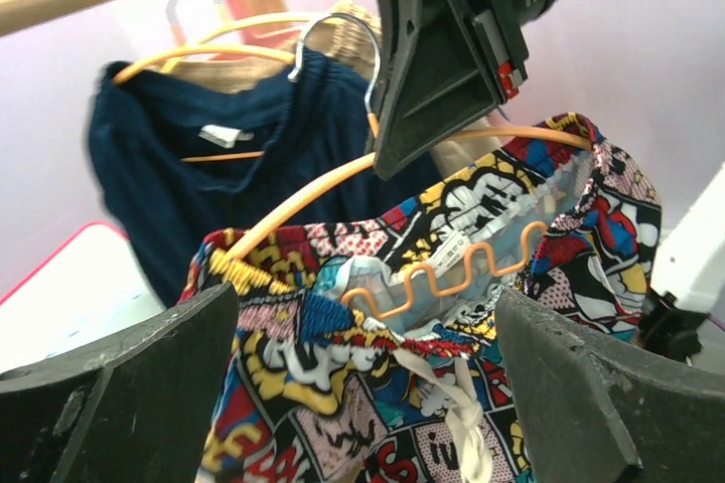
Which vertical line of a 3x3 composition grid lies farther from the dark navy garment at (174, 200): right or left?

right

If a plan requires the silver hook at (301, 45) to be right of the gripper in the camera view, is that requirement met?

no

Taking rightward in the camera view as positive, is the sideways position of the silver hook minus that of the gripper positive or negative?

negative

